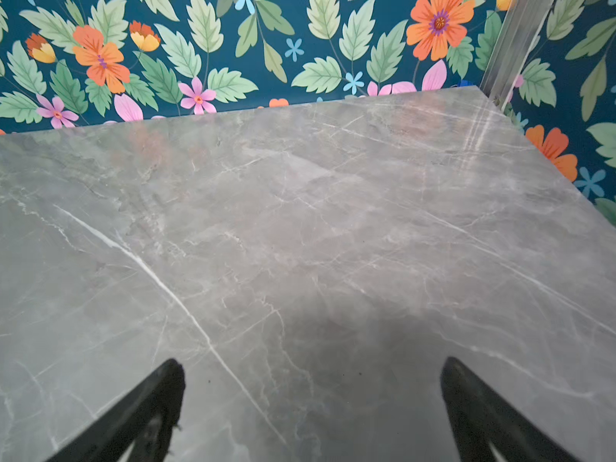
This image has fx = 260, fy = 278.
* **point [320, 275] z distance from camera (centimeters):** 21
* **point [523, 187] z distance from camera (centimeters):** 26
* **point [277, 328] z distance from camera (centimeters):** 19
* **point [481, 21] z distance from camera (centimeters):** 35
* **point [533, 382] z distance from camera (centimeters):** 16
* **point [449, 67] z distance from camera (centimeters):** 39
